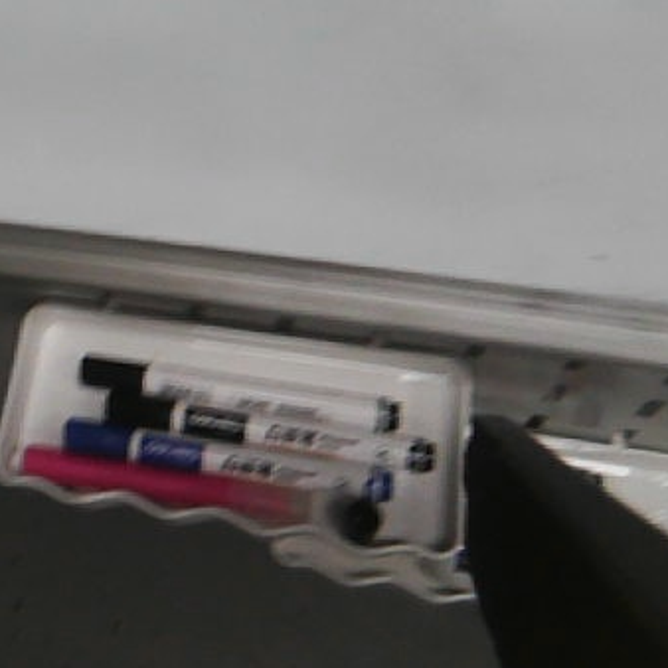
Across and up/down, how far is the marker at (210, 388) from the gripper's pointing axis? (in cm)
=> right by 1.1 centimetres, down by 14.6 centimetres
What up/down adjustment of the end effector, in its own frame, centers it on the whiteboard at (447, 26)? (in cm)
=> up by 3.1 centimetres
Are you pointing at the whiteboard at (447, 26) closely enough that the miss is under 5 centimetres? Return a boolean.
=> false
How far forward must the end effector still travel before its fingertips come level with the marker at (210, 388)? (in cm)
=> 27.8 centimetres
